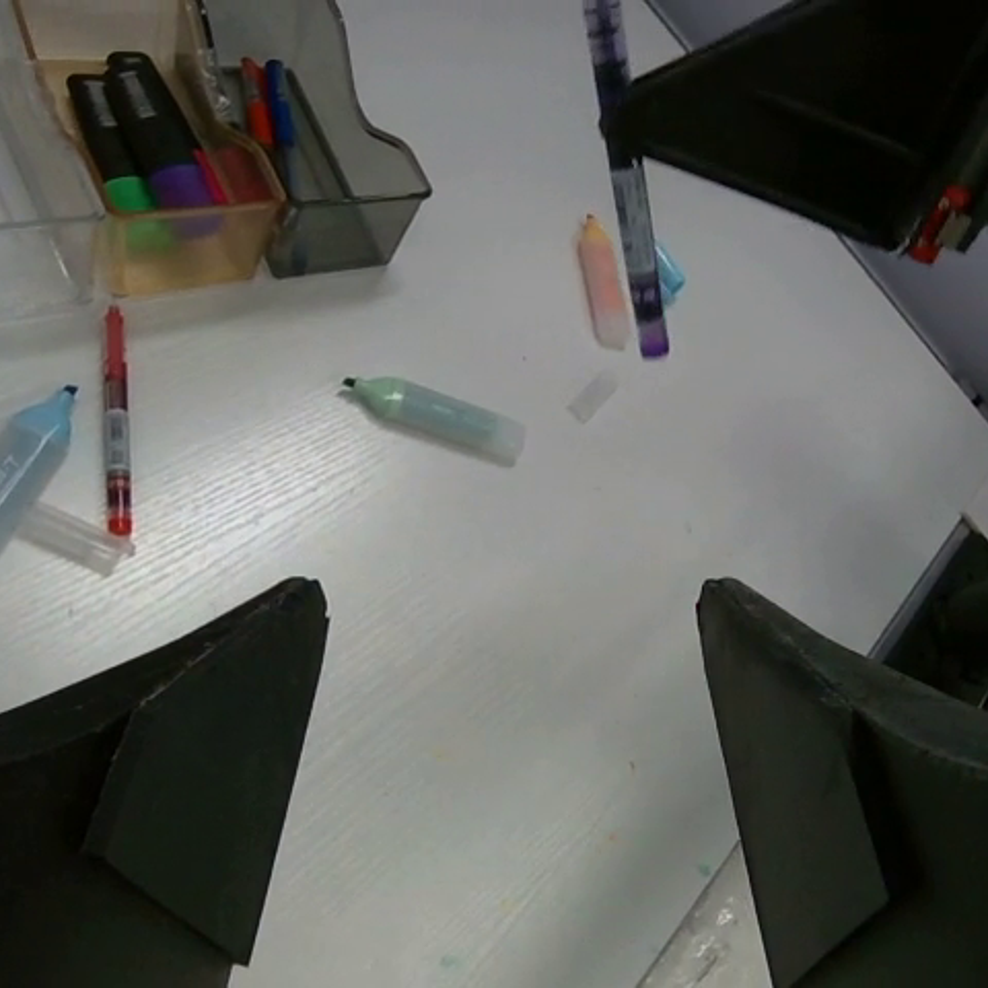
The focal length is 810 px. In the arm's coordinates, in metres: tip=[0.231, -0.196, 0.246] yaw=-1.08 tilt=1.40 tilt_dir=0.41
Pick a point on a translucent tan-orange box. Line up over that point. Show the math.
Translucent tan-orange box: pixel (188, 248)
Where the gripper would land: (286, 787)
Offset right in the picture ≈ -0.087 m
Offset up in the picture ≈ 0.230 m
Picture right, in the arm's axes = (cos(yaw), sin(yaw)) = (cos(-1.08), sin(-1.08)) = (0.471, -0.882)
Picture up, in the arm's axes = (-sin(yaw), cos(yaw)) = (0.882, 0.471)
Move = offset right * picture right + offset up * picture up = -0.087 * (0.471, -0.882) + 0.230 * (0.882, 0.471) = (0.162, 0.185) m
Goal = tip + move = (0.231, -0.196) + (0.162, 0.185) = (0.393, -0.011) m
Length of the move = sqrt(0.162^2 + 0.185^2) = 0.246 m
Lined up before moving (within 0.02 m)? 0.246 >= 0.02, so no
